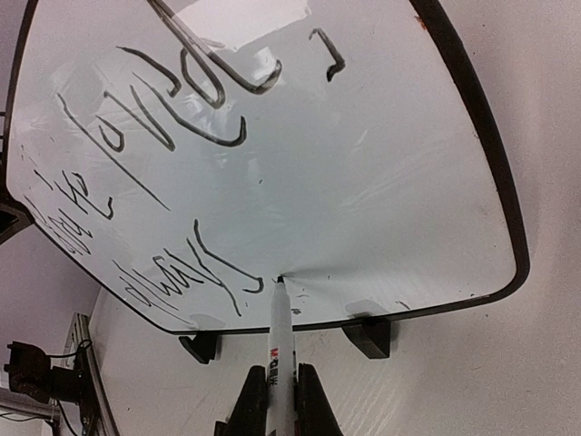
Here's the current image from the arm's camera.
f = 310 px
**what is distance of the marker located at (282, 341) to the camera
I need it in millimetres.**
Around 104 millimetres.

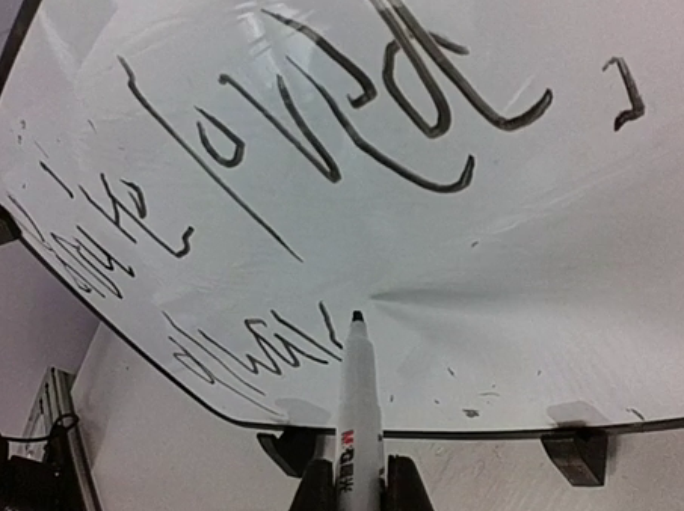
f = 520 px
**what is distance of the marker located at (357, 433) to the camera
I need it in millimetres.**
Around 103 millimetres.

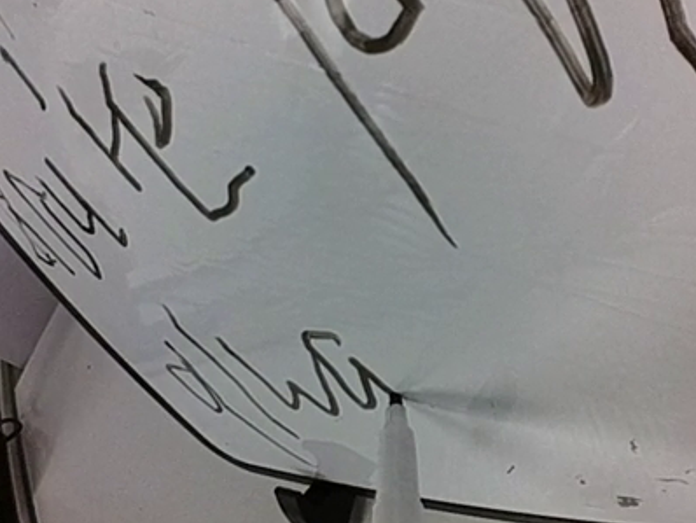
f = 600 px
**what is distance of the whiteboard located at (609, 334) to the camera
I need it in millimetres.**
Around 92 millimetres.

